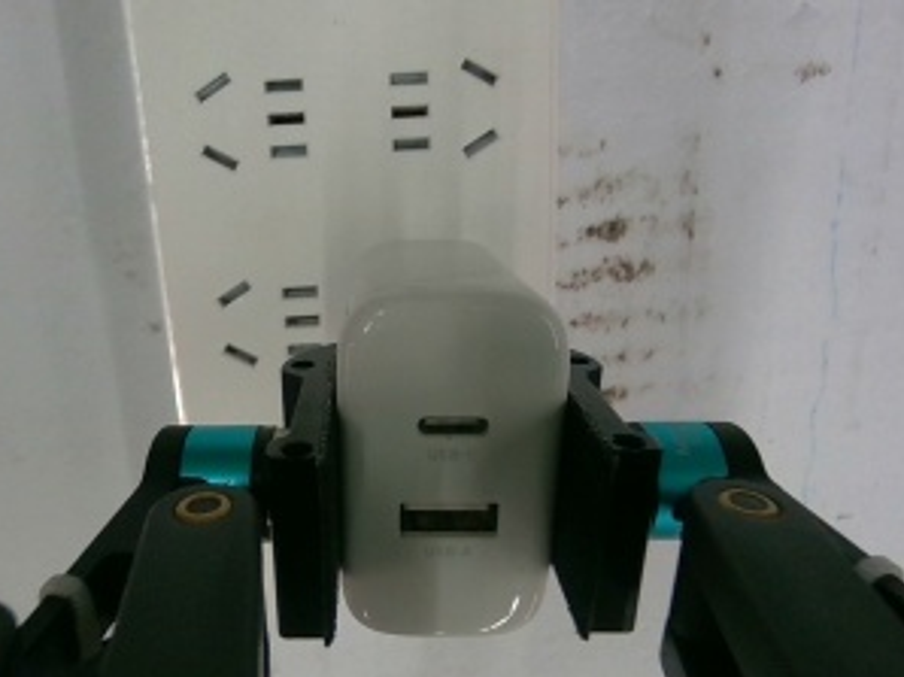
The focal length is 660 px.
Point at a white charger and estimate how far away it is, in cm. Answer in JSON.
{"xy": [453, 341], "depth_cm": 8.4}
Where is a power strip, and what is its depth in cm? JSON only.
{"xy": [350, 116], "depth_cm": 13.4}
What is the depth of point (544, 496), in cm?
9.0
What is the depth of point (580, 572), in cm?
8.5
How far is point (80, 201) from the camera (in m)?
0.165
